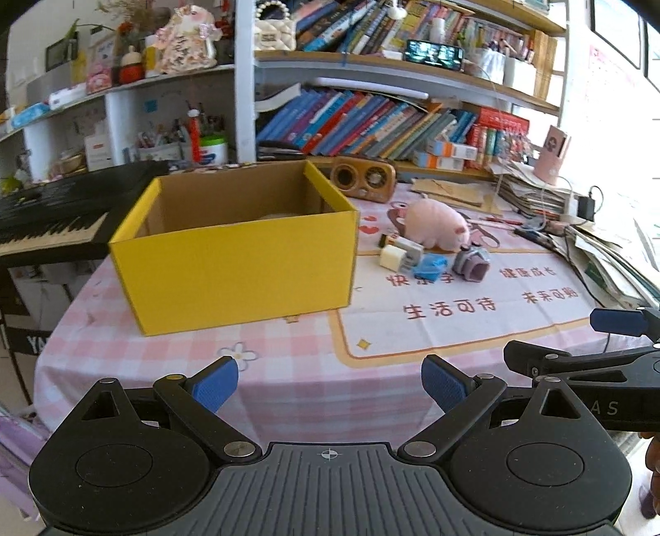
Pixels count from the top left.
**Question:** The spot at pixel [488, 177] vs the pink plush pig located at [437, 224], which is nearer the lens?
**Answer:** pink plush pig located at [437, 224]

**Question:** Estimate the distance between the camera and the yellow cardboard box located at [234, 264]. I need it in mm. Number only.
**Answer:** 277

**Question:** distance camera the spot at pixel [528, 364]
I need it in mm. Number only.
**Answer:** 137

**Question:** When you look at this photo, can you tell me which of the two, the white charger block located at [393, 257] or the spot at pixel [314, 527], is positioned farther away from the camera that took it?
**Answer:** white charger block located at [393, 257]

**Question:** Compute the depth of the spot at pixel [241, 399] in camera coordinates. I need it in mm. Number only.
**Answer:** 273

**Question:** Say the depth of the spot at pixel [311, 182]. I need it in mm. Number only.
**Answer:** 417

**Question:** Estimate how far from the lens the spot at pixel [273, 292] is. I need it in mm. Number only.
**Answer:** 311

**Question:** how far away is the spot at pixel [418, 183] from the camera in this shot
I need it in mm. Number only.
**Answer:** 754

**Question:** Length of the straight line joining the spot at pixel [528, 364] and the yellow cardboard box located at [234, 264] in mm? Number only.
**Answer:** 248

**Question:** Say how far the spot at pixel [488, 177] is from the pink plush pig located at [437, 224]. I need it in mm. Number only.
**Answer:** 521

